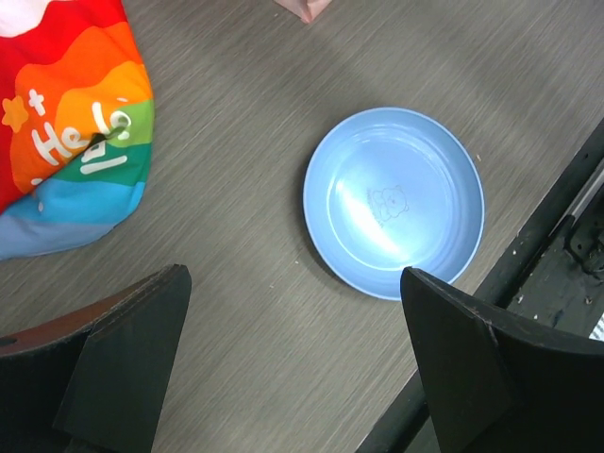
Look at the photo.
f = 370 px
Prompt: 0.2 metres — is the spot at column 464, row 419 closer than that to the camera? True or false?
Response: true

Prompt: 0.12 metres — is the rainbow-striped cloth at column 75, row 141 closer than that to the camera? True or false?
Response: false

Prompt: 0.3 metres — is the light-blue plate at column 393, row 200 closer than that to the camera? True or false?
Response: false

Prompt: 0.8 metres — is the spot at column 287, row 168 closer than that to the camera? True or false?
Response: true

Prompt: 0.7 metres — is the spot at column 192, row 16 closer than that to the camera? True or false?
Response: true

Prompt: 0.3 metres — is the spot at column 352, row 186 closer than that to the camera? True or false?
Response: false

